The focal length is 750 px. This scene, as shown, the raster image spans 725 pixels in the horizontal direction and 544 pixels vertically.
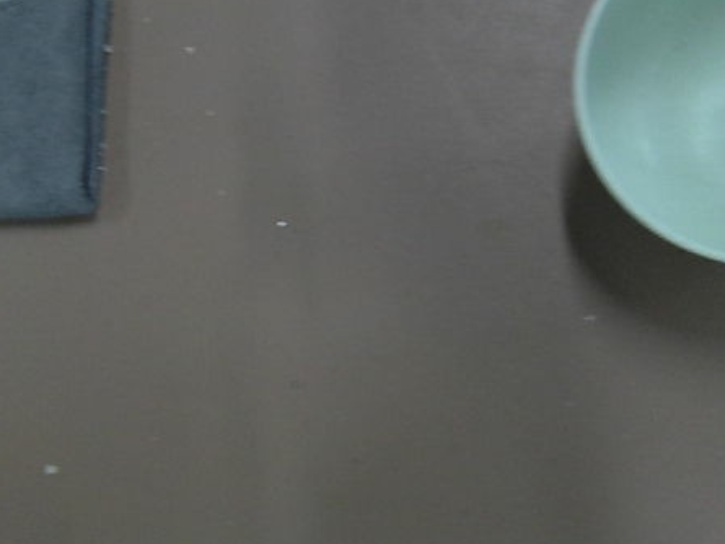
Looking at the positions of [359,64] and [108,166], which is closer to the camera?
[359,64]

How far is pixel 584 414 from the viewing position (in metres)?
0.311

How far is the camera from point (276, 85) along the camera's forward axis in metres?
0.360

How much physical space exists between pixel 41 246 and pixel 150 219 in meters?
0.061

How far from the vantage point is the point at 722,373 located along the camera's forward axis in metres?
0.300

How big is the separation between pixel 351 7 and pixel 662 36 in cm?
14.1

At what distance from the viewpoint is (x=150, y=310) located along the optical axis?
0.362 meters

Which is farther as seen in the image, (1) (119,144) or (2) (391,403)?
(1) (119,144)

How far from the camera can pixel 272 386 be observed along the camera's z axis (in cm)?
34.3

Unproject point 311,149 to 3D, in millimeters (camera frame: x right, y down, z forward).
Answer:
(-24, -57, 352)

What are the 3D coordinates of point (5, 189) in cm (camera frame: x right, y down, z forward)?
(-17.7, -4.1, 37.6)

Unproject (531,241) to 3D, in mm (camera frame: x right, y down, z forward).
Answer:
(73, -13, 323)

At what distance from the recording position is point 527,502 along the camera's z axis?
1.023 ft

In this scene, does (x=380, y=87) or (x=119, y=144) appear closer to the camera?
(x=380, y=87)

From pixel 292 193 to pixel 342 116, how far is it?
0.043 meters

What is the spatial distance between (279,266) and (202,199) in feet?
0.169

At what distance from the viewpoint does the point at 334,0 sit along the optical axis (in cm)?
35.8

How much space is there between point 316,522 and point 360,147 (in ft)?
0.554

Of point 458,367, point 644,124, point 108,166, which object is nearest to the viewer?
point 644,124

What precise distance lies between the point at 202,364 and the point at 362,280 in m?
0.085

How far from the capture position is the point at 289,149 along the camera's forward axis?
1.164 feet

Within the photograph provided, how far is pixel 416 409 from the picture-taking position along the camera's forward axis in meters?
0.326

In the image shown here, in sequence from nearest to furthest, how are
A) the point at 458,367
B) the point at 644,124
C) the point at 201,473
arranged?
the point at 644,124 → the point at 458,367 → the point at 201,473
